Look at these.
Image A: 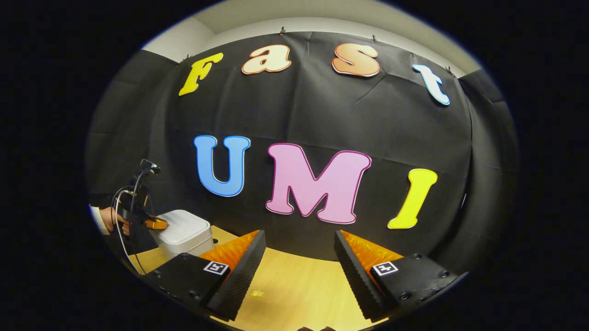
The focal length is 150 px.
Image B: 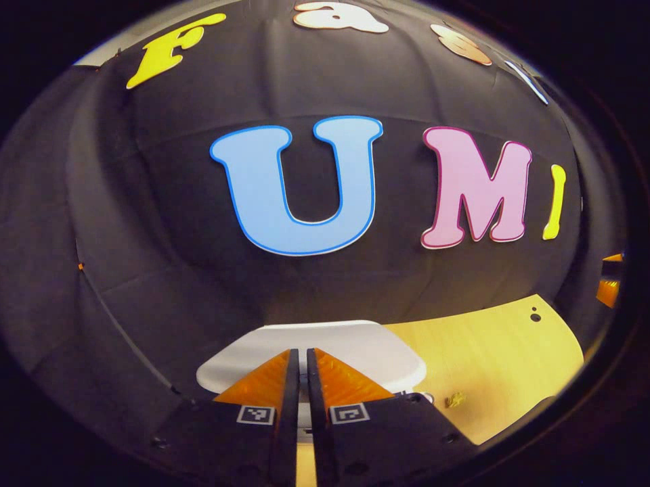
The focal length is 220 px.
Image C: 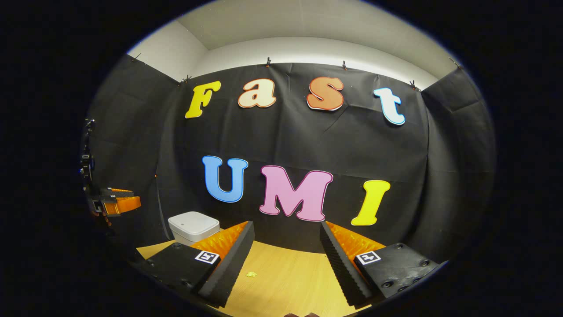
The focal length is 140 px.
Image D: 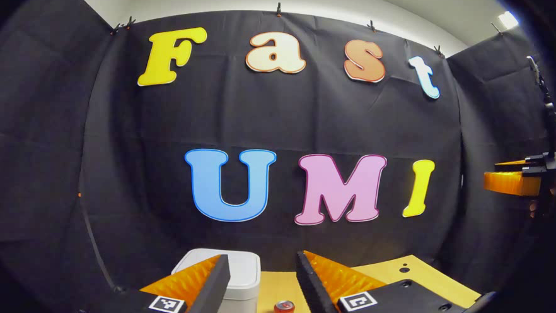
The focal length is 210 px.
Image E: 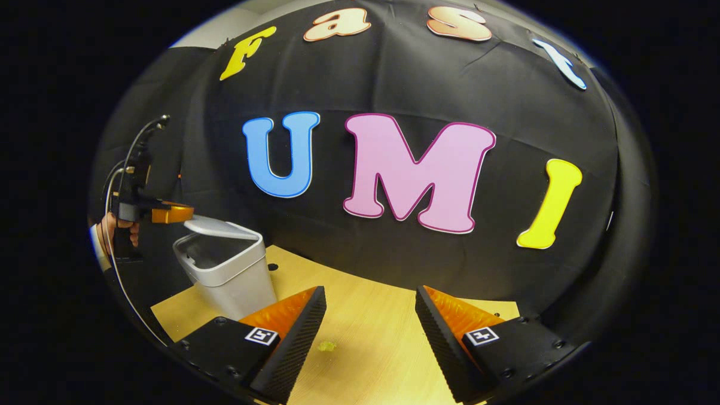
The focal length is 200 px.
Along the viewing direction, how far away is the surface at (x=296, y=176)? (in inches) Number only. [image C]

26.5

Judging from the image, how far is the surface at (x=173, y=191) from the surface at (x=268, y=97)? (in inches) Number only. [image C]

37.0

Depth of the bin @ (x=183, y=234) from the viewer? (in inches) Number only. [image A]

11.2

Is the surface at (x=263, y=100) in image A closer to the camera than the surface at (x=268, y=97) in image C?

Yes

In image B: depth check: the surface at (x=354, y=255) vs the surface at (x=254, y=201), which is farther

surface at (x=354, y=255)

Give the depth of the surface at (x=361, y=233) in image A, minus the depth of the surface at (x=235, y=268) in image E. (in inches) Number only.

8.3

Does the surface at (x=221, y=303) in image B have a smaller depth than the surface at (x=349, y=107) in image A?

No

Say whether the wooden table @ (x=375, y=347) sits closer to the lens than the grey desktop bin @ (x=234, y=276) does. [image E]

No

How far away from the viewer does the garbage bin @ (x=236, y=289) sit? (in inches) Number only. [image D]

12.8

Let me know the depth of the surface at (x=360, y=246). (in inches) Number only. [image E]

23.3

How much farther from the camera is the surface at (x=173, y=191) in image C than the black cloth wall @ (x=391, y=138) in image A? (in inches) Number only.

12.8

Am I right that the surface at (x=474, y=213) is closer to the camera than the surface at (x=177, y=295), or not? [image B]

Yes

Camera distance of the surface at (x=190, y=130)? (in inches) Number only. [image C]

32.2

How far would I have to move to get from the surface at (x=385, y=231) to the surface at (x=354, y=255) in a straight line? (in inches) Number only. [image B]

3.6

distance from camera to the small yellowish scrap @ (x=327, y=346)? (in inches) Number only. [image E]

13.7

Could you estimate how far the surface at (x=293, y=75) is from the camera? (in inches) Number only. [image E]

17.5

